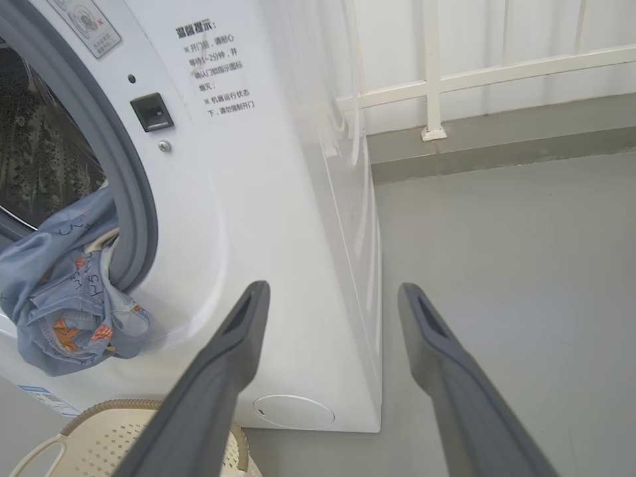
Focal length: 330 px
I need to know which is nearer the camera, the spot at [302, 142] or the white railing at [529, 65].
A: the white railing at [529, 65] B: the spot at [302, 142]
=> B
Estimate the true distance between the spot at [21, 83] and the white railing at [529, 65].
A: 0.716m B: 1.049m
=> B
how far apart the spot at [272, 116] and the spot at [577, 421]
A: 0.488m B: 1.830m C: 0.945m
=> A
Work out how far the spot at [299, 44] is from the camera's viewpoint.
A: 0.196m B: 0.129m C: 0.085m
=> A
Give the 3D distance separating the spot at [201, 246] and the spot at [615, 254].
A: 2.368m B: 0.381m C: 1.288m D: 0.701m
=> D
